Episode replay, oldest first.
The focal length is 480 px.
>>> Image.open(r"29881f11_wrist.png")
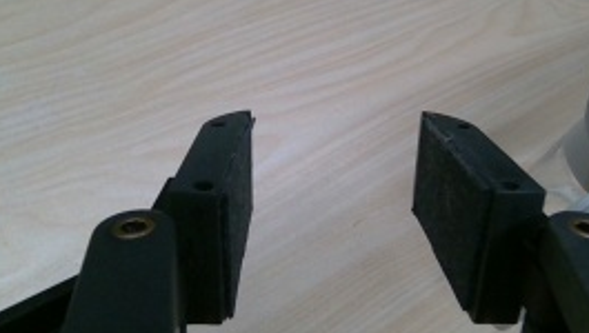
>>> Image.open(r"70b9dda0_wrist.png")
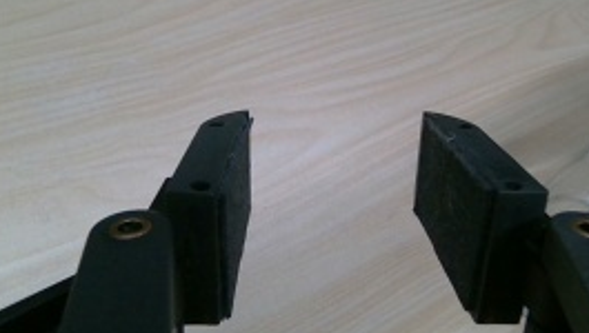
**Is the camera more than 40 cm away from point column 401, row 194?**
No.

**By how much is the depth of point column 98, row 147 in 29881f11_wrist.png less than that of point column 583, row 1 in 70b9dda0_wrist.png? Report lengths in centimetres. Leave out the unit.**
17.2

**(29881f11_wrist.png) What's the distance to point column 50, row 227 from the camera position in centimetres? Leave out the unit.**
20.4

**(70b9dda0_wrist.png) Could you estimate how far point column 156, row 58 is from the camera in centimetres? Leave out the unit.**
26.9

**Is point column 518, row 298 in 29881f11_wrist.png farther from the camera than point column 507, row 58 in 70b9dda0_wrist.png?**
No.

